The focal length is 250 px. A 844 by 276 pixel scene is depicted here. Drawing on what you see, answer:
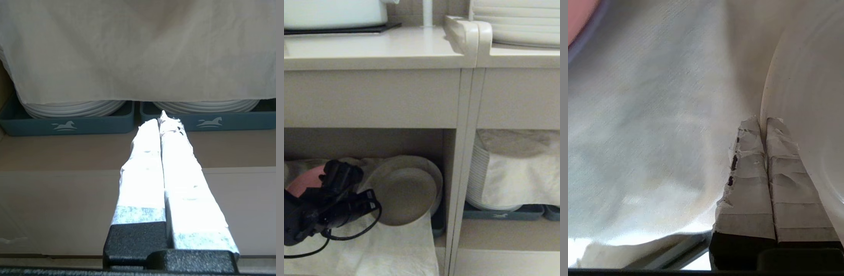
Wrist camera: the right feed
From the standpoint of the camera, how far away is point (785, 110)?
15.2 cm

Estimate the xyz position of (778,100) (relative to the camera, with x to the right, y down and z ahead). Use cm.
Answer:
(4.5, -2.3, 14.9)

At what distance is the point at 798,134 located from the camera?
15.5 centimetres

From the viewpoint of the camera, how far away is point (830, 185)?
165 millimetres

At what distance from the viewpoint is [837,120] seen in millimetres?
159

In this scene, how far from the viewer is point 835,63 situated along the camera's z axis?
5.95 inches

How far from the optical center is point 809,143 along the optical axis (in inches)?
6.21

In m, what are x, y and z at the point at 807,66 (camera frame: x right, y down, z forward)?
(0.064, -0.045, 0.149)

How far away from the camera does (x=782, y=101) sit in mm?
150

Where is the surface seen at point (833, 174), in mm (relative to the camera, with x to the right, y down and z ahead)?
(90, 26, 164)

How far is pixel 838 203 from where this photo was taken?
0.548ft

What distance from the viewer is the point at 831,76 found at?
0.501 feet
